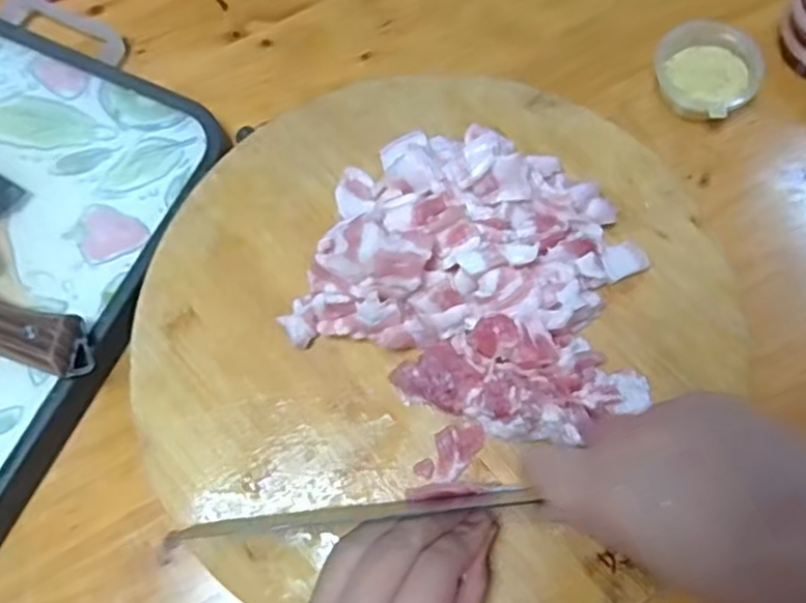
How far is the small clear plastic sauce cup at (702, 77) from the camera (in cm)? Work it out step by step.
Opposite edges: (653, 69), (764, 69)
Actual size ≈ 6.9 cm
Size in pixels = 764 − 653 = 111 px
Focal length ≈ 700 px
Depth = focal length × actual size ÷ size in pixels = 700 × 6.9 ÷ 111 = 43.5 cm
